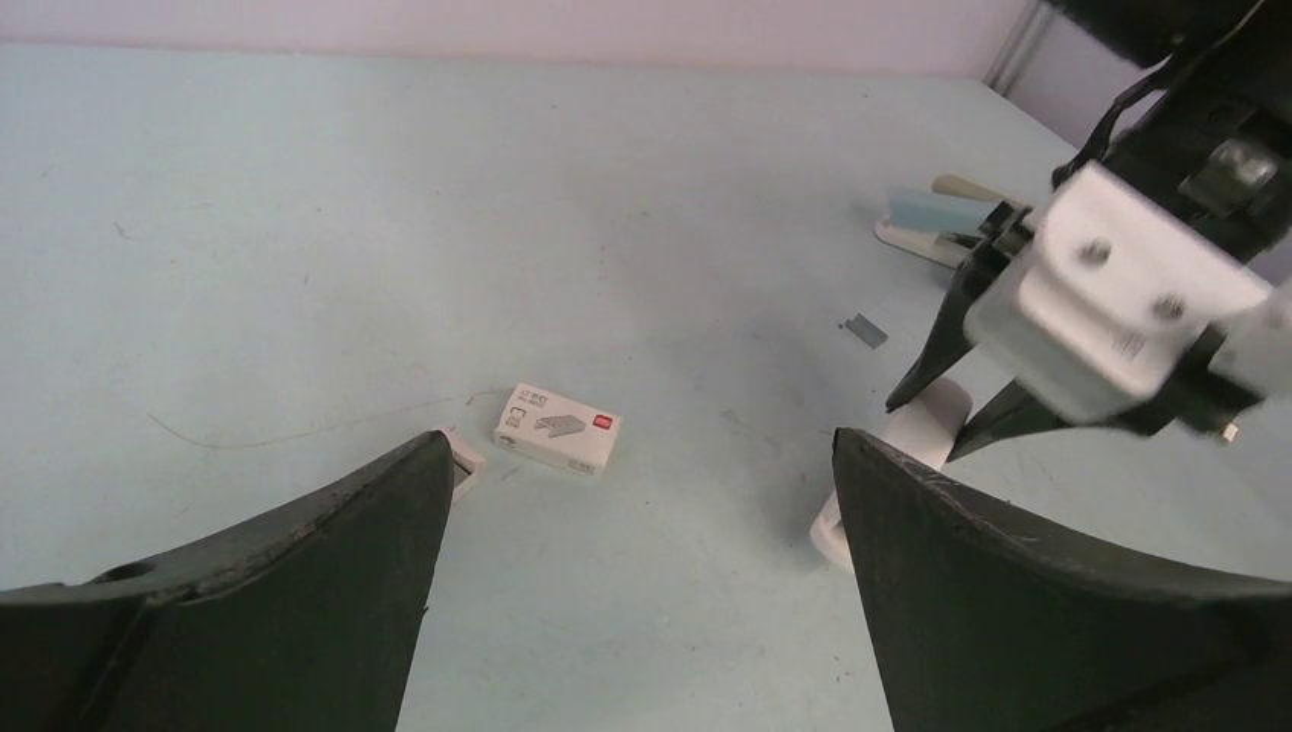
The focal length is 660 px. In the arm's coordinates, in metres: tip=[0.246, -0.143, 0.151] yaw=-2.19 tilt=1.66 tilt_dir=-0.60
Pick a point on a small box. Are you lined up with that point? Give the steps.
Small box: at (562, 433)
Where the gripper would land, going straight down: (571, 676)
Gap right in the image ≈ -0.015 m
Gap up in the image ≈ 0.101 m
Image right, in the arm's axes = (cos(yaw), sin(yaw)) = (cos(-2.19), sin(-2.19)) = (-0.580, -0.814)
Image up, in the arm's axes = (-sin(yaw), cos(yaw)) = (0.814, -0.580)
Move = gap right · image right + gap up · image up = -0.015 · (-0.580, -0.814) + 0.101 · (0.814, -0.580) = (0.091, -0.046) m
Goal = tip + move = (0.246, -0.143) + (0.091, -0.046) = (0.337, -0.189) m
Length of the move = √(0.091² + (-0.046)²) = 0.102 m
Lined up (within 0.02 m)? 0.102 ≥ 0.02, so no
